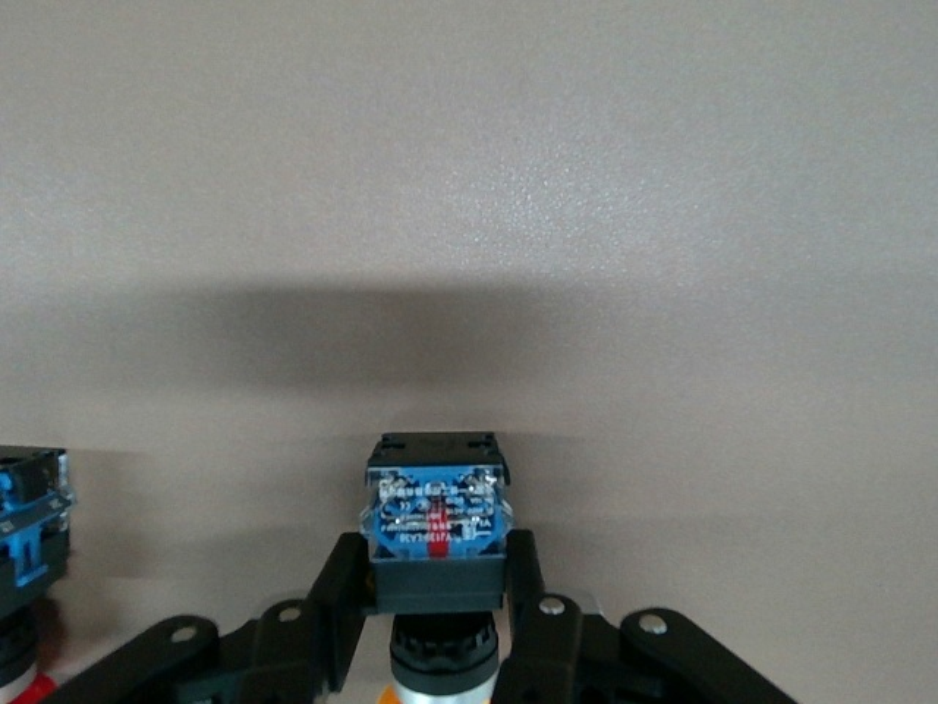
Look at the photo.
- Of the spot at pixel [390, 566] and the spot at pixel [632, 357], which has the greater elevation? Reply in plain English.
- Of the spot at pixel [390, 566] and the spot at pixel [632, 357], the spot at pixel [390, 566] is higher.
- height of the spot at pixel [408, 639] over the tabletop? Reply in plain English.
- Measured up from the tabletop, the spot at pixel [408, 639] is at 2.7 centimetres.
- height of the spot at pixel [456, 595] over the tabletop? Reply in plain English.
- Measured up from the tabletop, the spot at pixel [456, 595] is at 2.7 centimetres.
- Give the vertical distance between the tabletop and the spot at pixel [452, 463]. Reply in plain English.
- The spot at pixel [452, 463] is 2.0 centimetres above the tabletop.
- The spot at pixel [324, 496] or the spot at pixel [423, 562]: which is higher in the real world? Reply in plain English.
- Of the spot at pixel [324, 496] and the spot at pixel [423, 562], the spot at pixel [423, 562] is higher.
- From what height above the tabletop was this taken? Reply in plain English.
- The lens's height over the tabletop is 15.7 centimetres.
